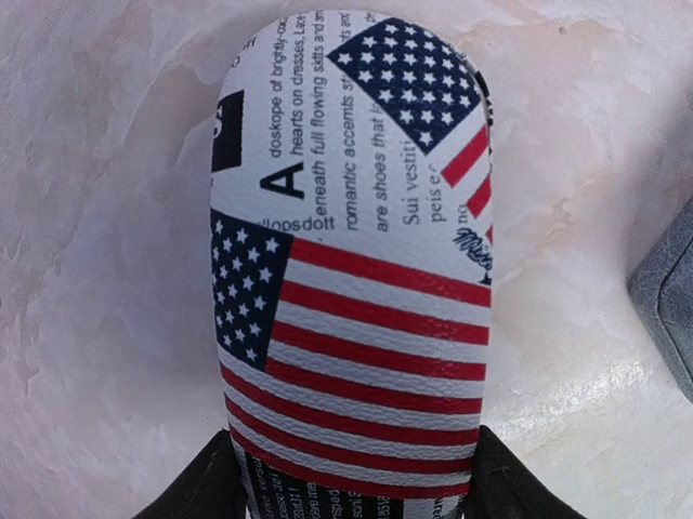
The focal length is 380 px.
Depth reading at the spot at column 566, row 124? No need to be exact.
9 centimeters from the camera.

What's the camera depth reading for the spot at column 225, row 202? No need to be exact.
Its depth is about 7 centimeters.

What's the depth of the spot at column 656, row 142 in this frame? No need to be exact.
The depth is 9 centimeters.

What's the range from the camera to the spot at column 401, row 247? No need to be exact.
About 7 centimeters from the camera.

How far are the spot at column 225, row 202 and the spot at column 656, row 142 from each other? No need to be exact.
I get 13 centimeters.

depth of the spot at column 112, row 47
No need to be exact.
Roughly 11 centimeters from the viewpoint.

